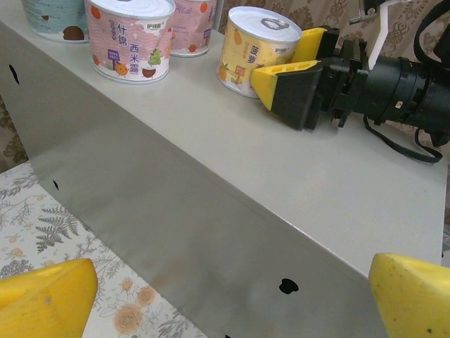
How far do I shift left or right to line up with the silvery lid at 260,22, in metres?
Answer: Should be 0.029 m to the right.
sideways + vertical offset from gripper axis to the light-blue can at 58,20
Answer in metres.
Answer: It's 0.163 m to the left and 0.086 m up.
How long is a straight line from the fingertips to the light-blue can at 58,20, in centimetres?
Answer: approx 29.0 cm
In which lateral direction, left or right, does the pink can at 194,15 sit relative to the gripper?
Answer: Left, as far as I can tell.
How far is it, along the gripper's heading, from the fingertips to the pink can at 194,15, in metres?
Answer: Approx. 0.251 m.
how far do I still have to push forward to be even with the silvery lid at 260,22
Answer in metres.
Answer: 0.229 m forward.
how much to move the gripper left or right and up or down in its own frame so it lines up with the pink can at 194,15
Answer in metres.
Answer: To line the gripper up with the pink can at 194,15 in its own frame, it should move 0.037 m to the left and 0.092 m up.
